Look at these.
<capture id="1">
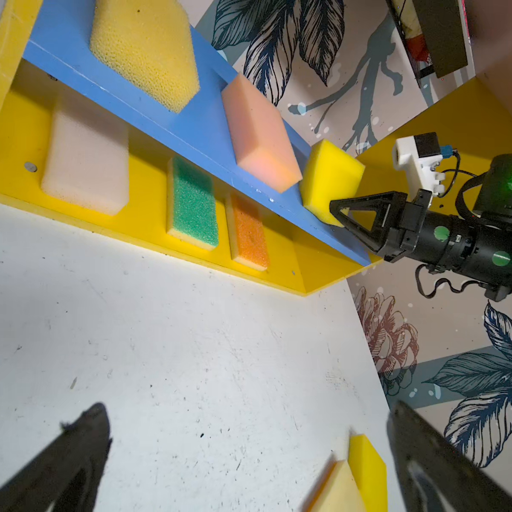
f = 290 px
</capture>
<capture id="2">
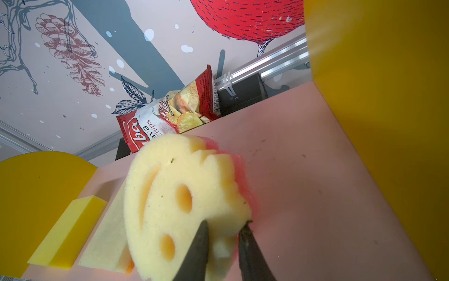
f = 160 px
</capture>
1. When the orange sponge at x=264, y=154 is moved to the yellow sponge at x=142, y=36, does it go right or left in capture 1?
left
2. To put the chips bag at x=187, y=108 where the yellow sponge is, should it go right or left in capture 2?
left
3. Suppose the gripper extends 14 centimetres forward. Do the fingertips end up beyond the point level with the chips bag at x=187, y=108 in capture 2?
Nope.
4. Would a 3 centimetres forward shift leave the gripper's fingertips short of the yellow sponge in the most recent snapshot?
Yep.
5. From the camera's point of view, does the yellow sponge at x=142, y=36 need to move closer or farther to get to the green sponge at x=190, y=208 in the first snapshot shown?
farther
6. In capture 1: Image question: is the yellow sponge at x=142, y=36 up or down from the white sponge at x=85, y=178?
up
